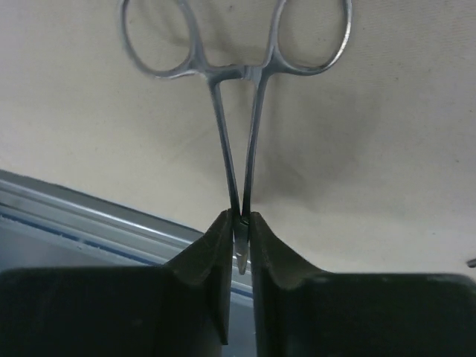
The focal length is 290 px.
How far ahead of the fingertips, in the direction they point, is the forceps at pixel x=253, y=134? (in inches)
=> 0.6
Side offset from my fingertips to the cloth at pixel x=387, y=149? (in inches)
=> right: 2.3
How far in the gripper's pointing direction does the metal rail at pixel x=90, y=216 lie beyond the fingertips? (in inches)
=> 1.8
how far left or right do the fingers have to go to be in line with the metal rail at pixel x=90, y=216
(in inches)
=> left: 4.8
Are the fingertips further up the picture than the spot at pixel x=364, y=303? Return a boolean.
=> true
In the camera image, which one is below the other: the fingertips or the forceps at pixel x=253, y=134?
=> the fingertips
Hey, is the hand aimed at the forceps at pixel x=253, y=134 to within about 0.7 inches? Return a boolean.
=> false
